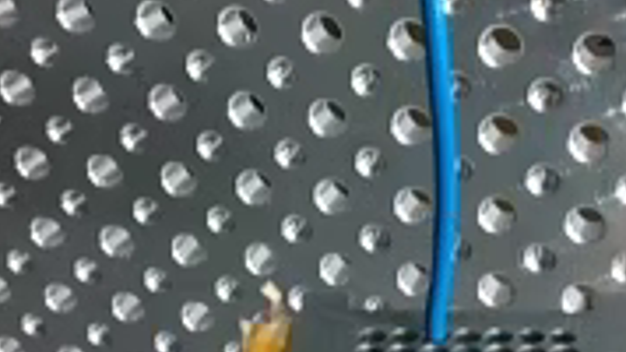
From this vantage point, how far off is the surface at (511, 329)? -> 11.9 cm
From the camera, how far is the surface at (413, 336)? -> 12.1 cm
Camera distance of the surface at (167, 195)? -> 26.9 cm
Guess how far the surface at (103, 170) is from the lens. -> 27.5 cm
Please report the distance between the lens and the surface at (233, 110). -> 25.3 cm
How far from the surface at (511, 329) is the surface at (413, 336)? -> 1.1 cm
